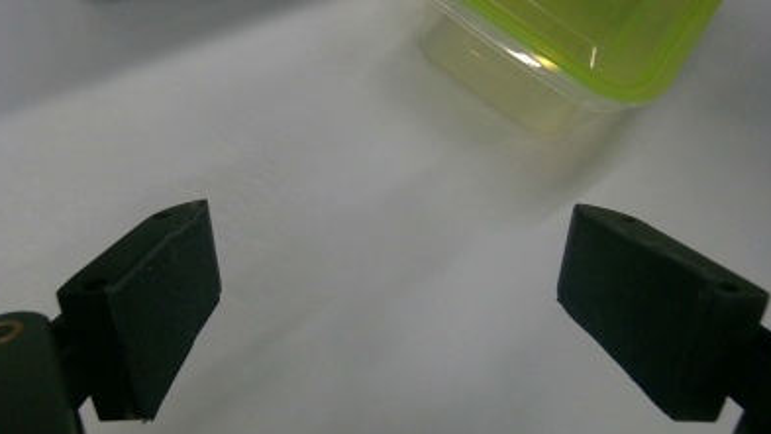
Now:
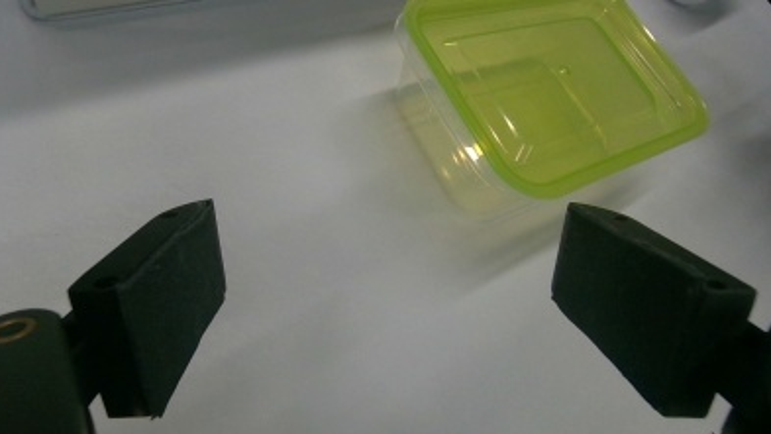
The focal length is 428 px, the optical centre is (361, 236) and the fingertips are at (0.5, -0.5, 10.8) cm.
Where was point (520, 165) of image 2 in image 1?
[602, 71]
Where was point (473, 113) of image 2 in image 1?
[527, 28]
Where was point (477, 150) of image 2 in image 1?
[550, 66]
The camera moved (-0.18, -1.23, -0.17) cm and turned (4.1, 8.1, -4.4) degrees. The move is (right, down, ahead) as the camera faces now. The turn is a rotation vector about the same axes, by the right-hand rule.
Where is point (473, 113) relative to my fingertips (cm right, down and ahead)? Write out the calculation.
Match in image 1: (527, 28)
Lens distortion: small
Without the rotation = (527, 28) rotated by (-4.1, -8.1, 4.4) degrees = (470, 83)
Disparity in y = 83 − 113 = -30 px
Pixels from centre = 83 − 236 = -153 px
Depth = (focal length × move down − pixels from centre × move ahead) ÷ disparity = (428 × (-1.23) − (-153) × (-0.17)) ÷ (-30) = (-526.44 − 26.01) ÷ (-30) = -552.45 ÷ (-30) = 18.4 cm
Right of the camera = (x − centre x) × depth ÷ focal length = (473 − 361) × 18.4 ÷ 428 = 4.8 cm
Down from the camera = (y − centre y) × depth ÷ focal length = (113 − 236) × 18.4 ÷ 428 = -5.3 cm
From the fingertips = (right, down, depth) − fingertips = (4.8, -5.3, 18.4) − (0.5, -0.5, 10.8) = (4.3, -4.8, 7.6) cm
Between the fingers? no
